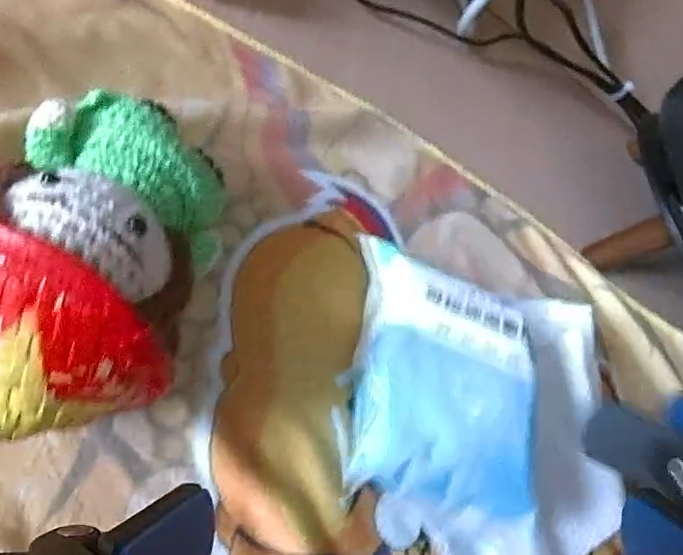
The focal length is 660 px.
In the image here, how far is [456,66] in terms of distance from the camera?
41.6 centimetres

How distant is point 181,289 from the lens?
17.2cm

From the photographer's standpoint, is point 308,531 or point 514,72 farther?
point 514,72

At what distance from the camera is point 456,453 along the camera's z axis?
0.671ft

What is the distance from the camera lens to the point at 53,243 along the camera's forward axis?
130mm

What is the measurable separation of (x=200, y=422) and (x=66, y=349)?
82mm

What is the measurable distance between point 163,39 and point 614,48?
0.397 m

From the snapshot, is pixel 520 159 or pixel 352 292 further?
pixel 520 159

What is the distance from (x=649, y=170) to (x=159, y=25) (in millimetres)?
313

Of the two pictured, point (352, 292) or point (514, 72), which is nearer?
point (352, 292)

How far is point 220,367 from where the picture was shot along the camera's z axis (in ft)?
0.727

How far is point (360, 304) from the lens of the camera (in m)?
0.272

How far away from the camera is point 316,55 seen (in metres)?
0.334

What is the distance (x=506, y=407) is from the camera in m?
0.219

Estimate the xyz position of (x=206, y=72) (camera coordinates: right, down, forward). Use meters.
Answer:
(-0.061, -0.091, 0.281)

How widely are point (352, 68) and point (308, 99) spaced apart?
0.166 ft

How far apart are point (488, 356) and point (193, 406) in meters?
0.103

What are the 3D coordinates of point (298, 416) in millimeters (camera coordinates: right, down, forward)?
(-16, 49, 230)

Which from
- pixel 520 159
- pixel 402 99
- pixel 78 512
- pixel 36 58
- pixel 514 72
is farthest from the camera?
pixel 514 72

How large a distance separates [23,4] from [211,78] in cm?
9.2

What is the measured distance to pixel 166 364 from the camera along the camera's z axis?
0.151 meters

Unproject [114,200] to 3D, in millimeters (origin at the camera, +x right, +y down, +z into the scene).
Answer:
(-56, -19, 156)

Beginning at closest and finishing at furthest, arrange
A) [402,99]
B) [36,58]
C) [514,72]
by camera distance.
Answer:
1. [36,58]
2. [402,99]
3. [514,72]
